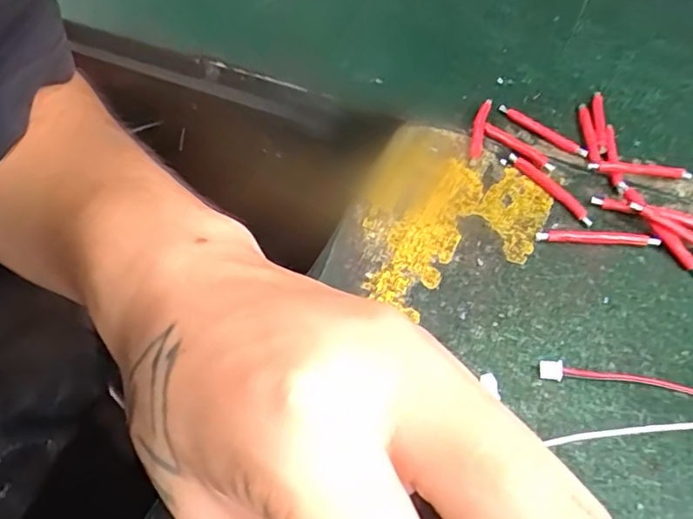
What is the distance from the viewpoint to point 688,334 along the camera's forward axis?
0.826 ft

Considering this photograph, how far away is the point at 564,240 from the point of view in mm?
286

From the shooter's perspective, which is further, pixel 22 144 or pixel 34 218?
pixel 22 144

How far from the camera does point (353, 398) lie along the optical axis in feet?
0.358

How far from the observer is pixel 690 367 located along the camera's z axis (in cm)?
24.1

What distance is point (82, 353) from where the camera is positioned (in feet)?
1.069

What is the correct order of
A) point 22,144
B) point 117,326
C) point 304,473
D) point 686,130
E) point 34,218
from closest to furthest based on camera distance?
point 304,473, point 117,326, point 34,218, point 22,144, point 686,130

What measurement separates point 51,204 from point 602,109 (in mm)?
311

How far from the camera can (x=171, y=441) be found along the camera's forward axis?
0.125 m

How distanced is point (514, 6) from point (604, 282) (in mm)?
263

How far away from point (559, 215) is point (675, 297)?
66mm

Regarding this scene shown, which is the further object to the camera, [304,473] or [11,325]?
[11,325]

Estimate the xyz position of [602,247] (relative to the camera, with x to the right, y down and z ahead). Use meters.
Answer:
(0.127, -0.006, 0.282)

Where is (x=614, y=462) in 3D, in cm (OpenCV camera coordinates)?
(10.2, 7.7, 21.7)

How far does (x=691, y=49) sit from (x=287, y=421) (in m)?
0.424

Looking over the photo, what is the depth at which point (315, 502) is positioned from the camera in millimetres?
101

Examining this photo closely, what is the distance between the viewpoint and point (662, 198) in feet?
1.017

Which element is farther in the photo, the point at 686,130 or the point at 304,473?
the point at 686,130

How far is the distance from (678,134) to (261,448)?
341mm

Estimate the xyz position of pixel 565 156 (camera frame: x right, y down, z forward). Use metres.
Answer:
(0.126, -0.059, 0.329)

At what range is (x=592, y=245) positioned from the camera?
11.12 inches

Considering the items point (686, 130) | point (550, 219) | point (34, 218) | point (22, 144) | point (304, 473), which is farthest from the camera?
point (686, 130)

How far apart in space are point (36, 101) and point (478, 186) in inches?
8.54
